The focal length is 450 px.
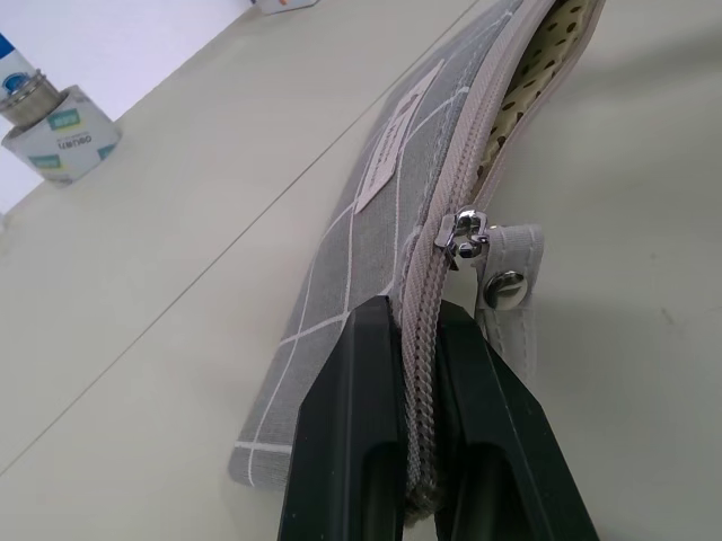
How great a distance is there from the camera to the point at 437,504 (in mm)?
64

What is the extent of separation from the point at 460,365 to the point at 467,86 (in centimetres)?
6.6

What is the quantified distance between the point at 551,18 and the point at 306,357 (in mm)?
120

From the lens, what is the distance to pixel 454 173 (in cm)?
8.5

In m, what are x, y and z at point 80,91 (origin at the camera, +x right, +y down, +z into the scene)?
(-0.293, -0.191, 0.461)

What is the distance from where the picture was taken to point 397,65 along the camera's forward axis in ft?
1.017

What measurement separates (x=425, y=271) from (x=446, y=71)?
0.270 ft

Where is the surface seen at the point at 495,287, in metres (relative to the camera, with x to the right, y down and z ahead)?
(0.025, 0.003, 0.081)

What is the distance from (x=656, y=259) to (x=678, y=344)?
29 millimetres

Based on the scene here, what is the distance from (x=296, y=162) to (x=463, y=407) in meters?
0.251

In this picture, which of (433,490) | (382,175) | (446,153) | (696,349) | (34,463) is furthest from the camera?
(34,463)

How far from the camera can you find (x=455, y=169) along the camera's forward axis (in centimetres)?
8.5

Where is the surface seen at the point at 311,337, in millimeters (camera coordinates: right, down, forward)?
(-17, 22, 155)

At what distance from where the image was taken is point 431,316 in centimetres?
7.4

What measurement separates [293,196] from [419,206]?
18.1cm

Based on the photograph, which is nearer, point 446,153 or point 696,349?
point 446,153

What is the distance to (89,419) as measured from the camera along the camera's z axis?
21.8 centimetres

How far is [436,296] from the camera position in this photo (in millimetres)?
76

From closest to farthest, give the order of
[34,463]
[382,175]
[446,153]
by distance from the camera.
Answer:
1. [446,153]
2. [382,175]
3. [34,463]

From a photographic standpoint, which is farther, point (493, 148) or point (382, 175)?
point (382, 175)

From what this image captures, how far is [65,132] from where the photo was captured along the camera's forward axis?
44.0cm

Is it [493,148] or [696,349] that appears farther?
[696,349]

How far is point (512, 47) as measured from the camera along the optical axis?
9.8cm
